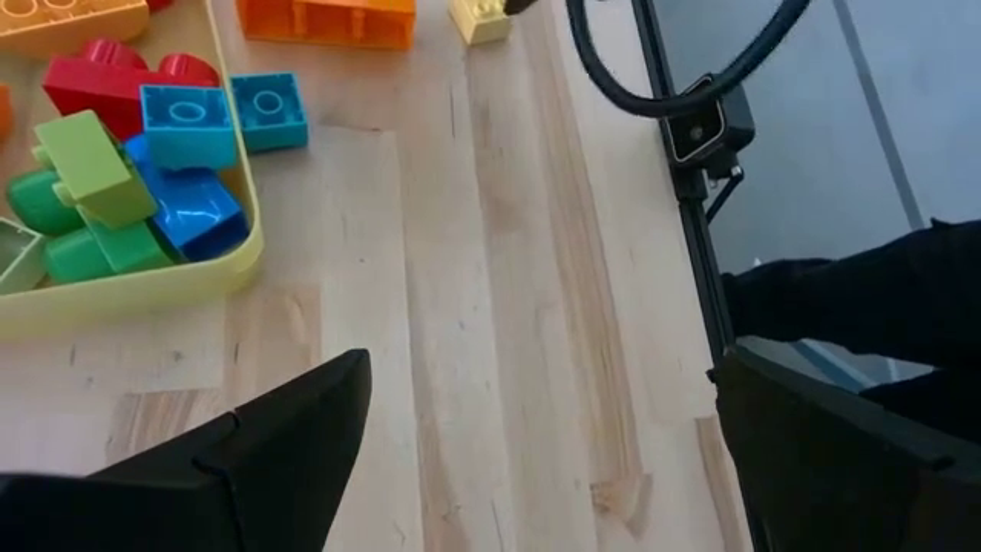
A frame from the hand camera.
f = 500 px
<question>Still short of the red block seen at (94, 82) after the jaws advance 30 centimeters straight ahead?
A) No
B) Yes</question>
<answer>A) No</answer>
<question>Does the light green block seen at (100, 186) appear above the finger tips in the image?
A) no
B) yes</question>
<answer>B) yes</answer>
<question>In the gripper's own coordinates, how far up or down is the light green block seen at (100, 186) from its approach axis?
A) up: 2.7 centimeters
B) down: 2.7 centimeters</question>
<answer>A) up: 2.7 centimeters</answer>
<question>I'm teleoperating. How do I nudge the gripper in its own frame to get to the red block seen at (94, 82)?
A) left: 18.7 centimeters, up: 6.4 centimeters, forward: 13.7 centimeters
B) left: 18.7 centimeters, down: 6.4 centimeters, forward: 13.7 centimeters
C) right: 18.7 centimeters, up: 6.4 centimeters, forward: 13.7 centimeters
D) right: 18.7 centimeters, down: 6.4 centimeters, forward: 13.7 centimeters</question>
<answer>A) left: 18.7 centimeters, up: 6.4 centimeters, forward: 13.7 centimeters</answer>
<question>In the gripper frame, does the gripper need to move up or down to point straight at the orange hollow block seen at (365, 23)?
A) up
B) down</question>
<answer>A) up</answer>
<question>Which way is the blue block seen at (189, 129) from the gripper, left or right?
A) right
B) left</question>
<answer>B) left</answer>
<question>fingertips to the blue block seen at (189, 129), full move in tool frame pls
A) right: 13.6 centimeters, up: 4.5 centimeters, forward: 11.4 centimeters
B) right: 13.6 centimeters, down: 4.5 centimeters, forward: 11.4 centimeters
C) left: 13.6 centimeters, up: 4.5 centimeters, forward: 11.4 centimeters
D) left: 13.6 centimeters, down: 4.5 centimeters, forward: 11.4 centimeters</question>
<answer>C) left: 13.6 centimeters, up: 4.5 centimeters, forward: 11.4 centimeters</answer>
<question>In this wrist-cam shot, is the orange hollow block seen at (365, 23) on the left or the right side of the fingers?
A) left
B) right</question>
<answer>A) left</answer>
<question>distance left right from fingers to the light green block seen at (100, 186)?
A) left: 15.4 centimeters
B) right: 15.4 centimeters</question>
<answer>A) left: 15.4 centimeters</answer>
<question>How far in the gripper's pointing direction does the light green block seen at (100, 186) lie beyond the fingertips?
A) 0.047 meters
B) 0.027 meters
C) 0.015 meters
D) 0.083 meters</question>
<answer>D) 0.083 meters</answer>
